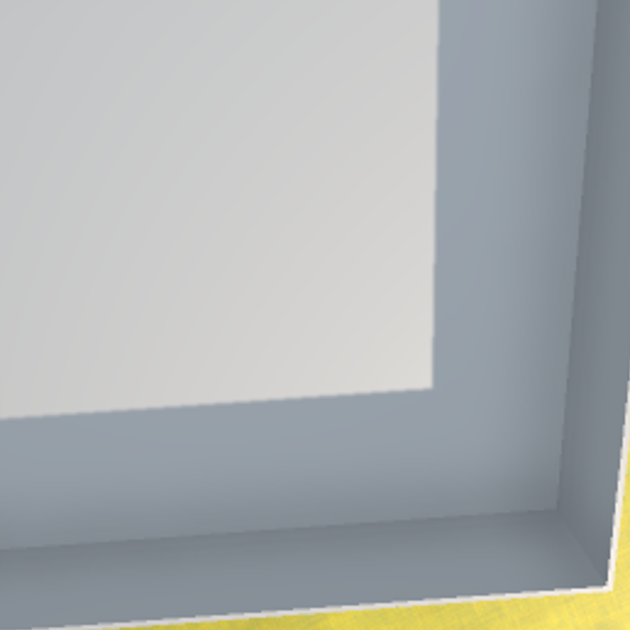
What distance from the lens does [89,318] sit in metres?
0.434

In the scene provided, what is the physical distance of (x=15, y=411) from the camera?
0.444m

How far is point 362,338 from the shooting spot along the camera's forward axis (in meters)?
0.449

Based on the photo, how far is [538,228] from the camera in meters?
0.441

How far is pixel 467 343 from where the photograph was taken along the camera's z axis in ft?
1.490

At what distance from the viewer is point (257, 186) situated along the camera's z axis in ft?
1.391

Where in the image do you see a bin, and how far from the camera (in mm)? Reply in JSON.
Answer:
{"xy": [211, 206], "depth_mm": 425}
